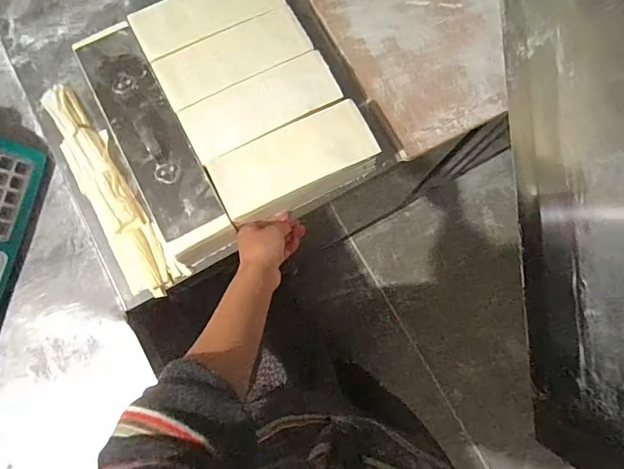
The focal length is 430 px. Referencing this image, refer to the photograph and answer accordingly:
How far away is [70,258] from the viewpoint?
0.596 meters

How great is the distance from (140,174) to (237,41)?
0.726 ft

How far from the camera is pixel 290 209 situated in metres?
0.596

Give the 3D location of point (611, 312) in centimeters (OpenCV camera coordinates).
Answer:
(22.9, 5.9, 34.7)

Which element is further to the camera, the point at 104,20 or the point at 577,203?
the point at 104,20

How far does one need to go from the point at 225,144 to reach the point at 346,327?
3.103ft

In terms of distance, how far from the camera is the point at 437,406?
1322mm

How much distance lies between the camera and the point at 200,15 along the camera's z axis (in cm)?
58.7

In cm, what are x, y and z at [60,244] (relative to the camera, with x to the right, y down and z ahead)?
(-35.8, 1.4, 59.9)

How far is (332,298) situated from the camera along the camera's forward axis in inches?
54.12

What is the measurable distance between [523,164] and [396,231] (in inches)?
39.14

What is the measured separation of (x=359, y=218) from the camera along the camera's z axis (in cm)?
138.2

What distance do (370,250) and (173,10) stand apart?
96.3 centimetres

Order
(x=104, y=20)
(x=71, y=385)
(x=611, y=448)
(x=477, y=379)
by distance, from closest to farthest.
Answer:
(x=611, y=448)
(x=71, y=385)
(x=104, y=20)
(x=477, y=379)

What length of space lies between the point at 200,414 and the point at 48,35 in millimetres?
625

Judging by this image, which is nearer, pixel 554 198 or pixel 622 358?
pixel 622 358

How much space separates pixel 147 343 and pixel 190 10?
46.0 centimetres

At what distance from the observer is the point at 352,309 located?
1.381m

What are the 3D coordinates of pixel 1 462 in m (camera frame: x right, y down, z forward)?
(-0.400, 0.292, 0.548)

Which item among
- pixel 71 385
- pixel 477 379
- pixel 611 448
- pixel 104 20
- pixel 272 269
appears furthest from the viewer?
pixel 477 379

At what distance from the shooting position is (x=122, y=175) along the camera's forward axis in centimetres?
60.0

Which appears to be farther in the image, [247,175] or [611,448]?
[247,175]

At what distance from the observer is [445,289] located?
1.422 m
